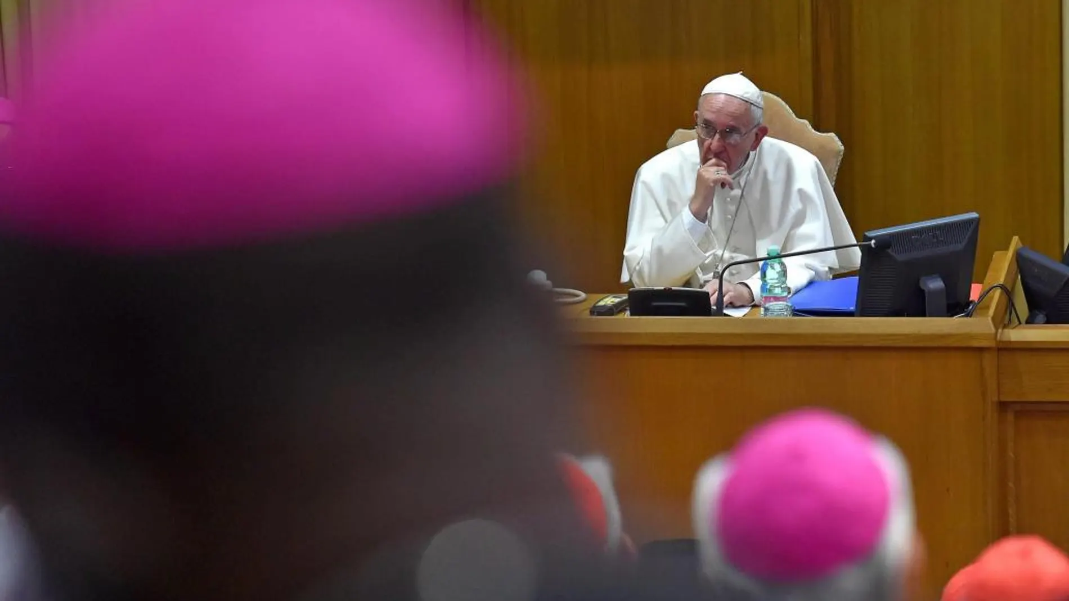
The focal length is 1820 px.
Input: Depth of the spot at pixel 406,95 from the viewer?
Output: About 2.02 metres.
Input: Compute the depth of the microphone at pixel 870,244 in camera coordinates.
Output: About 4.54 metres.
Input: So how far away from us is the computer monitor at pixel 919,268 in this picture?
Output: About 4.64 metres.
